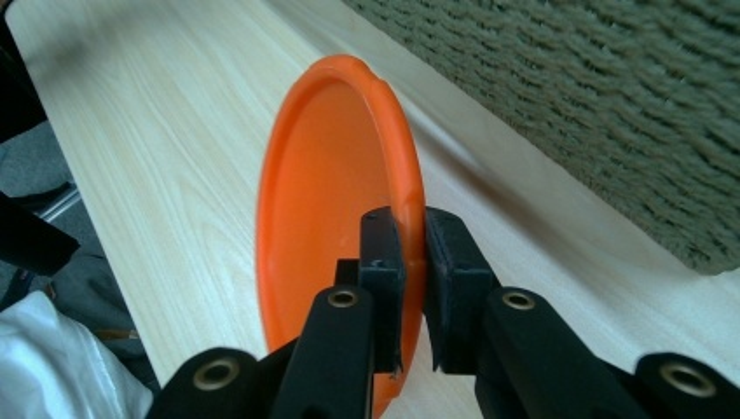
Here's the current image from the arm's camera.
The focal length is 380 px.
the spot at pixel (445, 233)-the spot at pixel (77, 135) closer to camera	spot at pixel (445, 233)
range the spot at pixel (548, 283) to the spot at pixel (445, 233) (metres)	0.126
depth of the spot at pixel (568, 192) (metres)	0.200
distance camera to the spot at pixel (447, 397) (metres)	0.179
